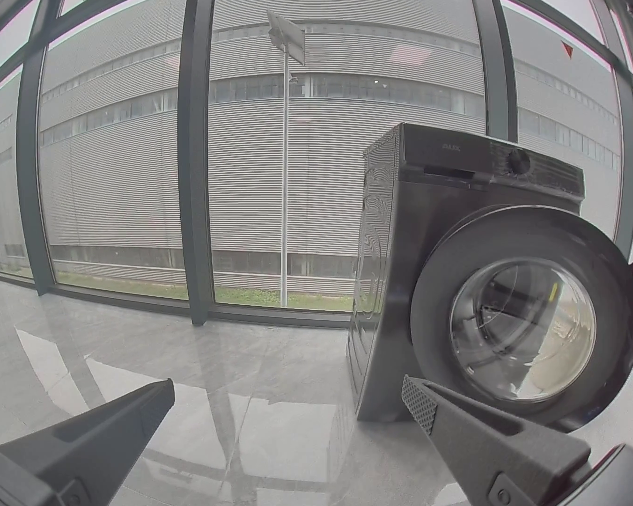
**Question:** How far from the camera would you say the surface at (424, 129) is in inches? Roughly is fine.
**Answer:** Approx. 18 inches

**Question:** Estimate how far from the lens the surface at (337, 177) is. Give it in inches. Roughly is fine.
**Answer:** Approx. 43 inches

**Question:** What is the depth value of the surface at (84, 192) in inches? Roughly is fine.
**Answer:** Approx. 42 inches

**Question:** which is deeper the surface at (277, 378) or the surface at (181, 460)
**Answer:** The surface at (277, 378)

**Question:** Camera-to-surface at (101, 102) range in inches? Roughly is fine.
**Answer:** Approx. 37 inches

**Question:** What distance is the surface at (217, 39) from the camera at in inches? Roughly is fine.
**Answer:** Approx. 36 inches

